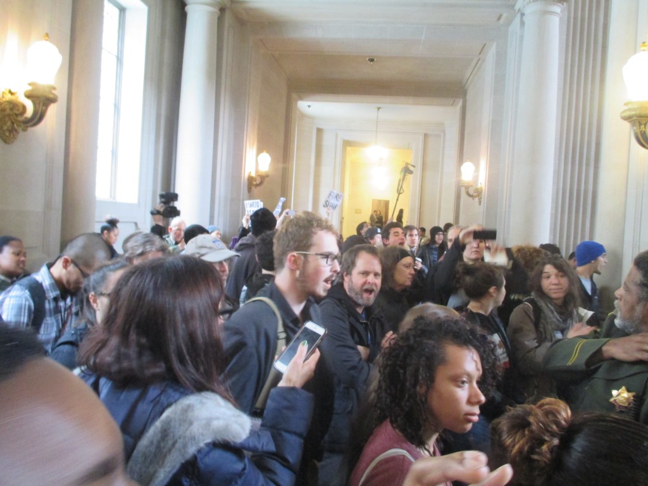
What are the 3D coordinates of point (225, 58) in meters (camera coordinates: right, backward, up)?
(-1.94, -9.76, 3.65)

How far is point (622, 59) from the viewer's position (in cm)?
559

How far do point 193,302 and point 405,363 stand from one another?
0.82 metres

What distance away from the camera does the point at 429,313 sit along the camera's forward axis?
2434 millimetres

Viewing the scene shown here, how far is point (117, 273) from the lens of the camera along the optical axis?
2336mm

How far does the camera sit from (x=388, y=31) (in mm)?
10523

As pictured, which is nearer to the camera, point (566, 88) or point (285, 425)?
point (285, 425)

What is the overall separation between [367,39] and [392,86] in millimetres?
3948

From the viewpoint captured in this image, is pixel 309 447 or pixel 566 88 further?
pixel 566 88

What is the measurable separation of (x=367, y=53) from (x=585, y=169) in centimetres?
574

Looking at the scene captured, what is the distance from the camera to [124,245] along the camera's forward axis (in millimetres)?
3764

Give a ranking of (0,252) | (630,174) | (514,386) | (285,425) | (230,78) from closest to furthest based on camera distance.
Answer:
(285,425) < (514,386) < (0,252) < (630,174) < (230,78)

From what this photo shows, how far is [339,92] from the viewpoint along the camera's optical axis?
48.7ft

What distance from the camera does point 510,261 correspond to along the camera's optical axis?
4.05 metres

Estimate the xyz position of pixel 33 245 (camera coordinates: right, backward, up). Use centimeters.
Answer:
(-313, -532, -3)

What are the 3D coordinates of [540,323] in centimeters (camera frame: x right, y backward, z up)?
(139, -318, -52)

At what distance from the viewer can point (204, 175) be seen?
9445 mm

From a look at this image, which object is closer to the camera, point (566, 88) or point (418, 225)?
point (566, 88)

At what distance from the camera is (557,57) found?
8305 mm

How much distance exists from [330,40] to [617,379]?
34.6 feet

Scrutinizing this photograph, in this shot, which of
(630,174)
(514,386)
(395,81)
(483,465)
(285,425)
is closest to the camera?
(483,465)

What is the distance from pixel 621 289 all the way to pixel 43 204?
18.2 ft

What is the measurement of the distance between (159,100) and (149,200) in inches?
70.9
